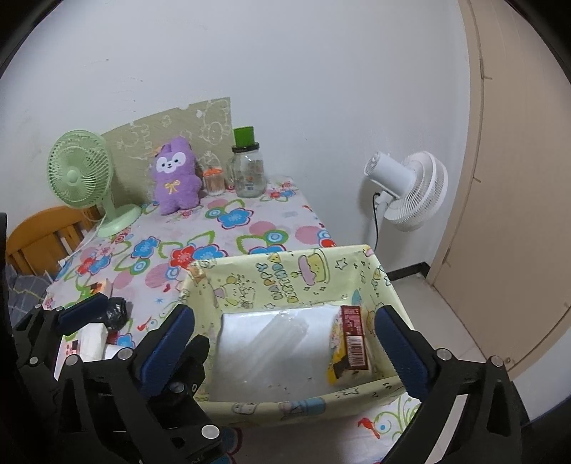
What's the camera depth reading for the point at 295,343 (meters)? Answer in JSON.
Answer:
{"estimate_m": 0.235}
What's the camera depth reading for the point at 283,65 (meters)? Answer in JSON.
Answer:
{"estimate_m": 0.496}
What's the camera depth reading for the point at 357,131 (meters)? Answer in JSON.
Answer:
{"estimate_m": 0.659}
What's the camera depth reading for the point at 286,337 (meters)? Answer in JSON.
Answer:
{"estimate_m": 0.241}
What's the camera depth reading for the point at 239,202 (meters)? Answer in JSON.
Answer:
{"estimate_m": 0.561}
What's the camera depth reading for the point at 292,376 (meters)? Answer in JSON.
Answer:
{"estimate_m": 0.204}
What distance is the point at 382,232 from the camera at (meters)? Answer in JSON.
Answer:
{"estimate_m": 0.952}
Please compute the straight-line distance between the point at 295,343 and the point at 382,232. Give it in meters. Answer in JSON.
Answer:
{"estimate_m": 0.862}
